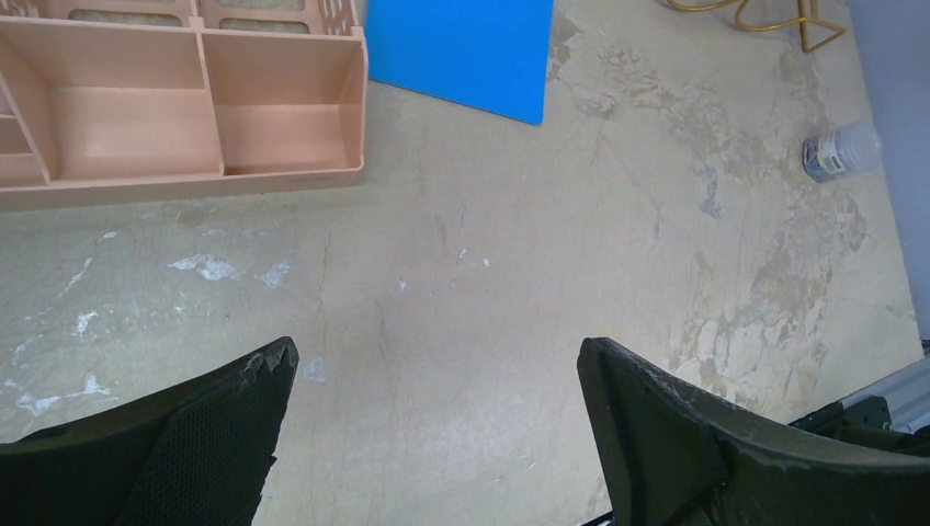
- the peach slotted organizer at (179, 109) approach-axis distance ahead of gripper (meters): 0.176
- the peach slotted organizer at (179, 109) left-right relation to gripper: left
